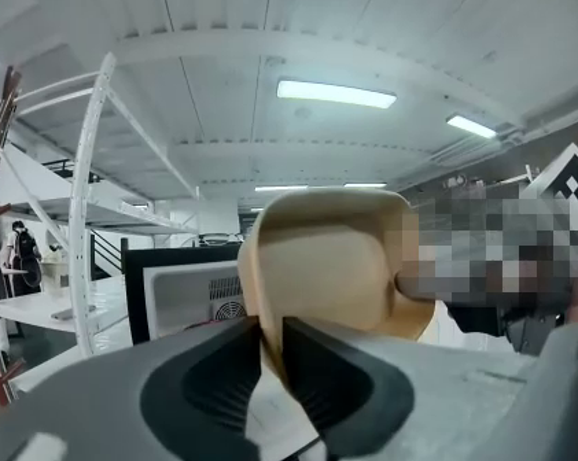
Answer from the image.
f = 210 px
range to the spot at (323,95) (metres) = 1.62
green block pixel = Not in view
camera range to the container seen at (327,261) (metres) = 0.16
